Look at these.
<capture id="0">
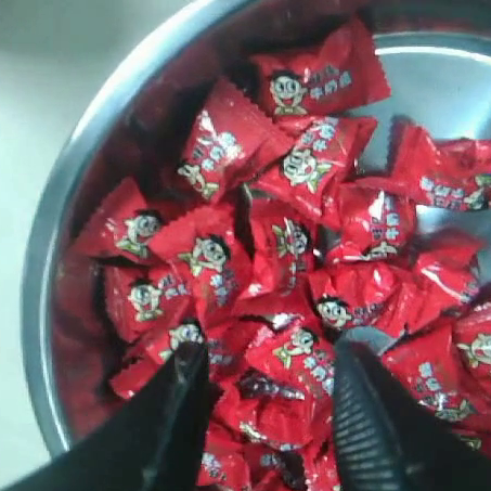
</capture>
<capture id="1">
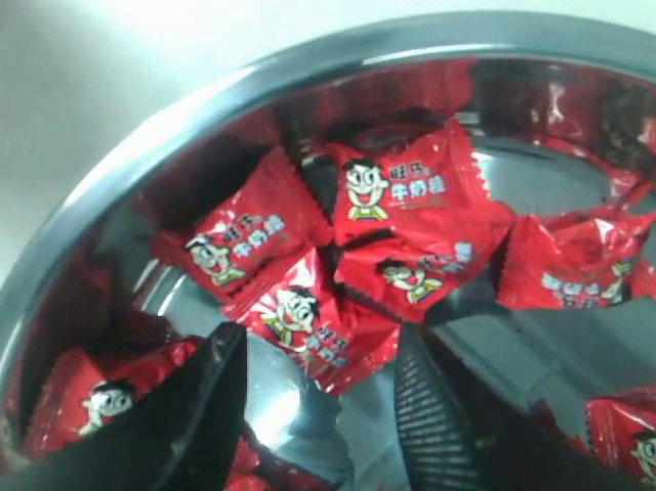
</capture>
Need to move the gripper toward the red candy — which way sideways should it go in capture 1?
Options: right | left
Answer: right
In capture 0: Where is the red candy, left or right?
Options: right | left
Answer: right
